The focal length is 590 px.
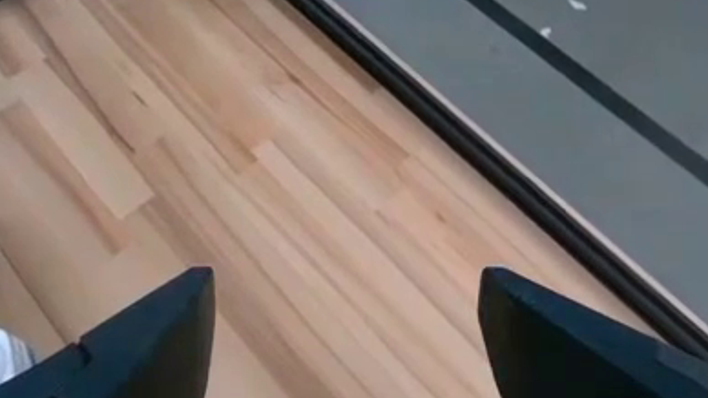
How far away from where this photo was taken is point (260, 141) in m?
0.581

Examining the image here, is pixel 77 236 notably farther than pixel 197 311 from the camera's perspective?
Yes

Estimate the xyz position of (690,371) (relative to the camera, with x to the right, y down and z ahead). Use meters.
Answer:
(0.038, 0.020, 0.072)

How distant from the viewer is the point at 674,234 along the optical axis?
163.0 centimetres

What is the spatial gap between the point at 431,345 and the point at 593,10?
1762mm

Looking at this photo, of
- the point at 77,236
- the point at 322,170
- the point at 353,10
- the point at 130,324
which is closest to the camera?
the point at 130,324

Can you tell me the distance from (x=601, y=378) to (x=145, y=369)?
2.17 inches

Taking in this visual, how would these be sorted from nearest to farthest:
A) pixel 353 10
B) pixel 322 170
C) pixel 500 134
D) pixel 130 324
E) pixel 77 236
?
1. pixel 130 324
2. pixel 77 236
3. pixel 322 170
4. pixel 500 134
5. pixel 353 10

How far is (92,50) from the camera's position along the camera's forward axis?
1.983 ft

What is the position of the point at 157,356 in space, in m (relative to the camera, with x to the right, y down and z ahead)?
(-0.025, 0.020, 0.074)

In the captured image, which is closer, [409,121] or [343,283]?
[343,283]

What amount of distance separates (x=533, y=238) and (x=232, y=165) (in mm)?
291

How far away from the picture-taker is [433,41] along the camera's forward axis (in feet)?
5.997

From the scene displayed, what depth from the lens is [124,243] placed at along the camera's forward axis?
514 mm

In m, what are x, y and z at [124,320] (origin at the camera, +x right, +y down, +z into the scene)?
(-0.032, 0.017, 0.080)

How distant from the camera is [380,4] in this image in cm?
187.5

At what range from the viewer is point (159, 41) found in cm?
62.2

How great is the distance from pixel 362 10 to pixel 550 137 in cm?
68.1

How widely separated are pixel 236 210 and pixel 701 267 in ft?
4.774

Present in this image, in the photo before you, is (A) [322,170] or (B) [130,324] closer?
(B) [130,324]

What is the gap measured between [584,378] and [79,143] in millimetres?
564

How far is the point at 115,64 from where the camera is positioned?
600mm

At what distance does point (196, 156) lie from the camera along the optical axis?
1.850ft
